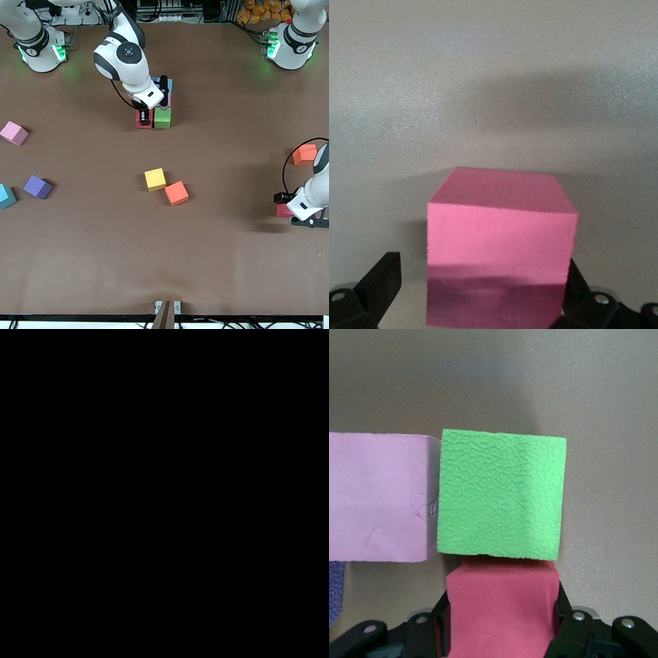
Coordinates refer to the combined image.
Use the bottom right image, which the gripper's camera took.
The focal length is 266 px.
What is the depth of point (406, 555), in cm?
13.1
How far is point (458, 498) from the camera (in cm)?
12.9
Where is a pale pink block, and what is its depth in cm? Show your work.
Pixel: (368, 497)
Edge pixels: (369, 561), (371, 434)
Size in pixels = sqrt((371 - 369)**2 + (561 - 434)**2) = 127 px
True size ~ 6.2 cm
Depth = focal length * true size / size in pixels = 266 * 6.2 / 127 = 13.0 cm
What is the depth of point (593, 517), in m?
0.19
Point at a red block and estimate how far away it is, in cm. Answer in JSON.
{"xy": [499, 609], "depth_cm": 13.3}
